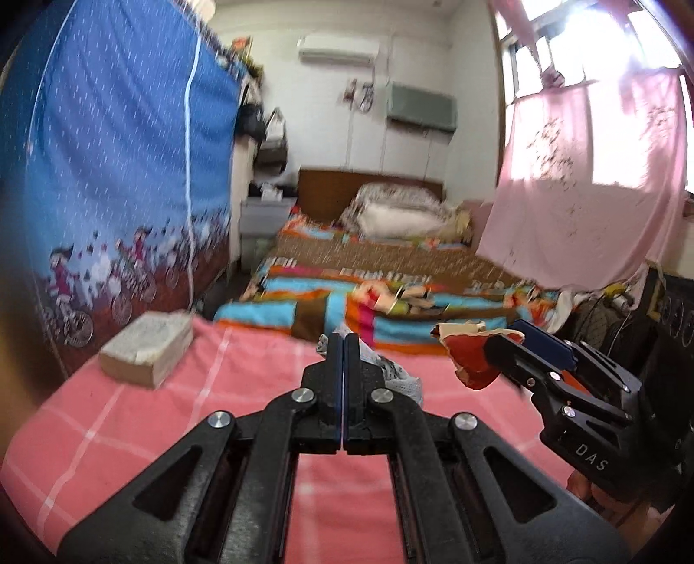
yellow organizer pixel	Not in view.
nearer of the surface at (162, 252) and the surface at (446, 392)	The surface at (446, 392).
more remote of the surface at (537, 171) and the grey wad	The surface at (537, 171).
